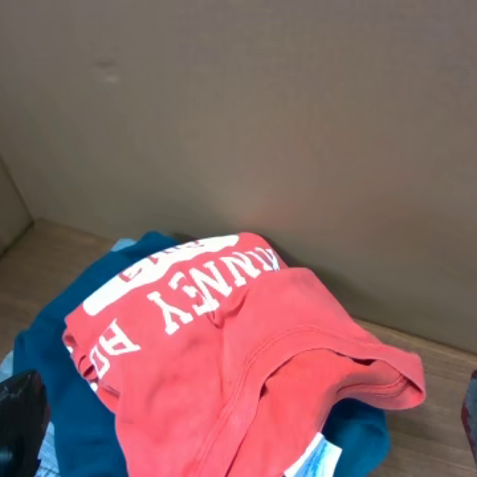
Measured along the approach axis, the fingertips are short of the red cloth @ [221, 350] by 17 centimetres.
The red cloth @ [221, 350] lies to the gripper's left.
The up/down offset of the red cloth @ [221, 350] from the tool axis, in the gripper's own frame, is 14 centimetres down.
